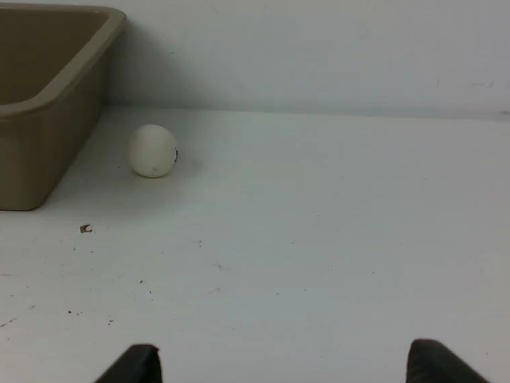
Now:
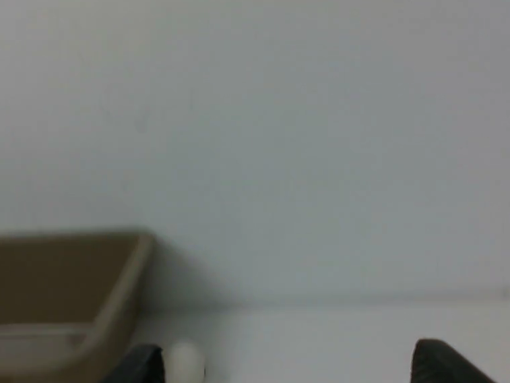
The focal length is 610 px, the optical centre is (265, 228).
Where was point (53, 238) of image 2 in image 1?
[8, 0]
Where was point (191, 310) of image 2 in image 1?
[164, 105]
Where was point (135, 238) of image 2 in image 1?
[102, 15]
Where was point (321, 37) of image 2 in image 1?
out of view
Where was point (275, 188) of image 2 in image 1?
out of view
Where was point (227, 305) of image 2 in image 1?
[204, 104]
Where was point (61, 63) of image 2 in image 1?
out of view
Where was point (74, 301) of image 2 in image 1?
[33, 78]
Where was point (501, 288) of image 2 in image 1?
[500, 109]
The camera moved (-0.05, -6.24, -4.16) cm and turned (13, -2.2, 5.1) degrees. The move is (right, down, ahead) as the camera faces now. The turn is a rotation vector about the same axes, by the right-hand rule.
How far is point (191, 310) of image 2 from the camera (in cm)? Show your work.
In image 1: (164, 105)
Lens distortion: small
Corrected for the turn = (164, 105) rotated by (-13, 2.2, -5.1) degrees = (185, 253)
Disparity in y = 253 - 310 = -57 px
Pixels from centre = 253 - 228 = 25 px
Depth = (focal length * move down - pixels from centre * move ahead) / disparity = (610 * (-6.24) - 25 * (-4.16)) / (-57) = (-3806.4 - (-104)) / (-57) = -3702.4 / (-57) = 65.0 cm
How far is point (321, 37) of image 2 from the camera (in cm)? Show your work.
In image 1: out of view, so can't triangulate
Depth by eye: about 54.0 cm
